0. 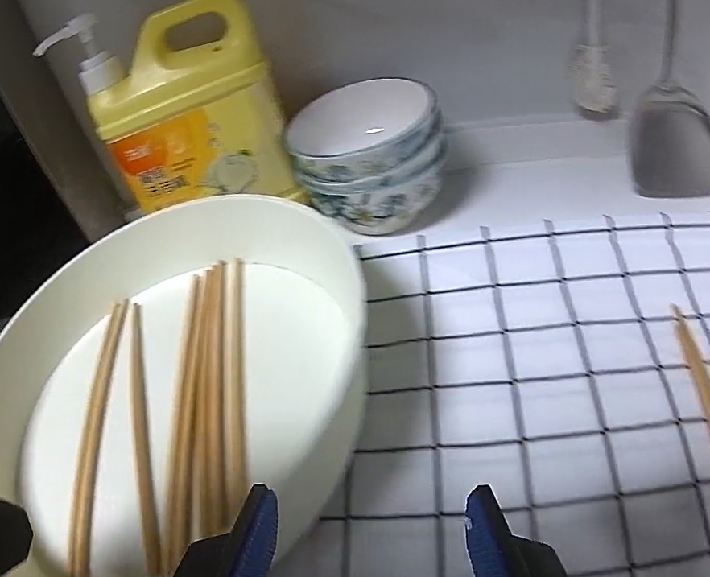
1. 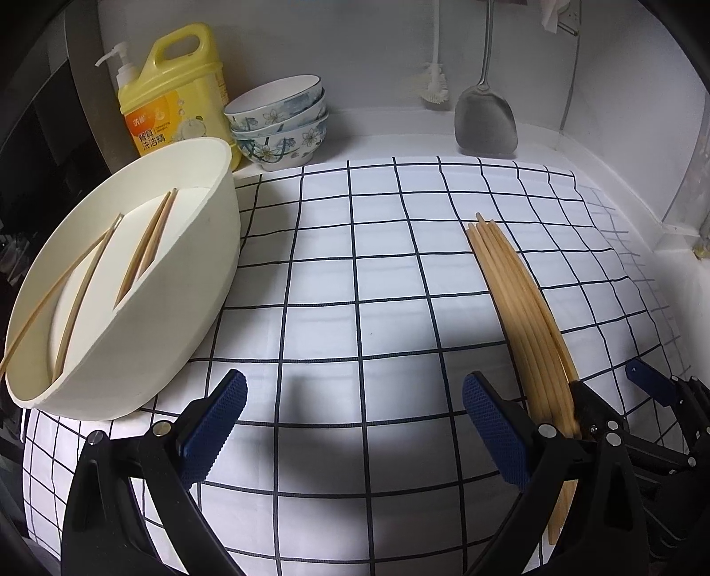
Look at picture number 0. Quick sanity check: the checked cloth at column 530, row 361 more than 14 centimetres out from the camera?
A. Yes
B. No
A
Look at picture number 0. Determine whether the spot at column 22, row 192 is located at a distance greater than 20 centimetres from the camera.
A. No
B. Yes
B
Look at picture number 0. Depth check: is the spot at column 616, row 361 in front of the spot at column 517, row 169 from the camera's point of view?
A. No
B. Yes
B
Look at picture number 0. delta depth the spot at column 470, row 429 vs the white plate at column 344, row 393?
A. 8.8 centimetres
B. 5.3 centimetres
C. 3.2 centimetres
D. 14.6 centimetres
B
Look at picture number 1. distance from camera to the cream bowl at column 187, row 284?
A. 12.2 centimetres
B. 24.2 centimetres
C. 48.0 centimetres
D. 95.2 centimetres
A
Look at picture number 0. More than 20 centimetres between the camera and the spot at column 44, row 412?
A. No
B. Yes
B
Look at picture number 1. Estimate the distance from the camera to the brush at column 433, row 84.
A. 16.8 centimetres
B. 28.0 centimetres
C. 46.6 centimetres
B
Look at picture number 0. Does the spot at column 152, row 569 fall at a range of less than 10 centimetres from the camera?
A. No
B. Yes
A
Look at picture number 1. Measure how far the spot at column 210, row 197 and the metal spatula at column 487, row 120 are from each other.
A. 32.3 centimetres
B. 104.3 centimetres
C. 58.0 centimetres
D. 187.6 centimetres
A
